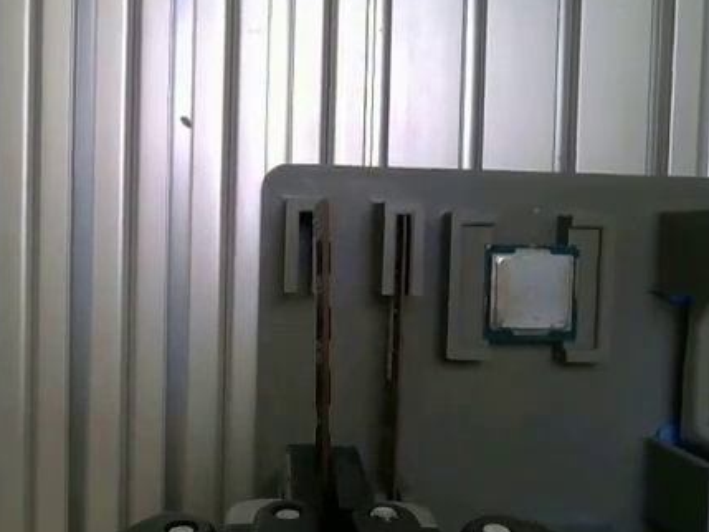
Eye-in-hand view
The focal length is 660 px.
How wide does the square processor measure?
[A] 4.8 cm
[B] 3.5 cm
[B]
